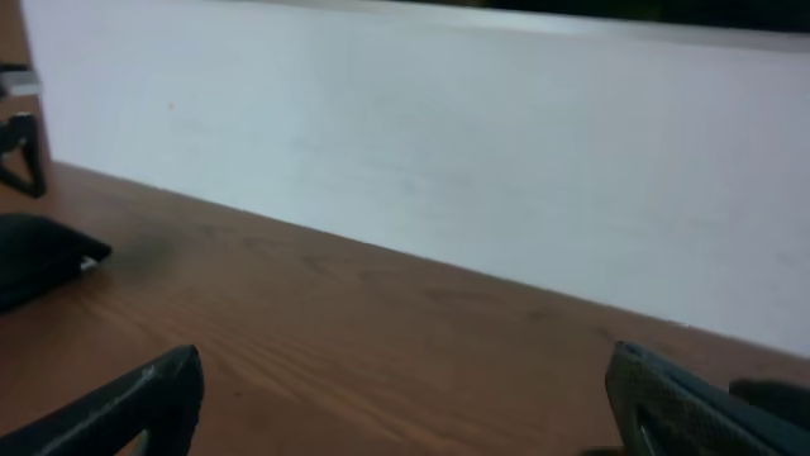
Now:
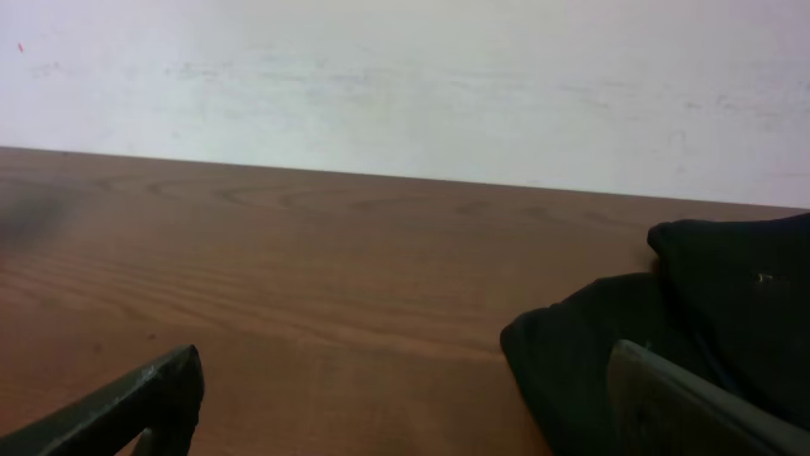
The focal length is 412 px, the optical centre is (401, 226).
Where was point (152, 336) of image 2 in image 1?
[237, 393]
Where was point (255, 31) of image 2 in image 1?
[365, 123]
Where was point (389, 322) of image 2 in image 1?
[453, 426]
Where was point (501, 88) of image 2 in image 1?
[584, 207]
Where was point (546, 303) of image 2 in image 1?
[612, 439]
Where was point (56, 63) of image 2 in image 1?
[195, 124]
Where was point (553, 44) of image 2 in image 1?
[641, 177]
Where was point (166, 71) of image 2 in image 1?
[281, 143]
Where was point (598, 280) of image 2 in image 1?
hidden
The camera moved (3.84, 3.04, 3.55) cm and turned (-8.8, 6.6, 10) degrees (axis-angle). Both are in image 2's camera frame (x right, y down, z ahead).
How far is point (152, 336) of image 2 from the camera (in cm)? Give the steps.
Match in image 1: (237, 393)
Lens distortion: small
With the camera's turn undone = (237, 393) rotated by (8.8, -6.6, -10) degrees = (217, 359)
Parallax in x = 217 - 152 = 65 px
Pixels from centre = 217 - 401 = -184 px
Depth = (focal length * move right - pixels from centre * move ahead) / parallax = (412 * 3.84 - (-184) * 3.55) / 65 = (1582.08 - (-653.2)) / 65 = 2235.28 / 65 = 34.4 cm
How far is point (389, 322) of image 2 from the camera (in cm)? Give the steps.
Match in image 1: (453, 426)
Lens distortion: small
With the camera's turn undone = (453, 426) rotated by (8.8, -6.6, -10) degrees = (430, 344)
Parallax in x = 430 - 389 = 41 px
Pixels from centre = 430 - 401 = 29 px
Depth = (focal length * move right - pixels from centre * move ahead) / parallax = (412 * 3.84 - 29 * 3.55) / 41 = (1582.08 - 102.95) / 41 = 1479.13 / 41 = 36.1 cm
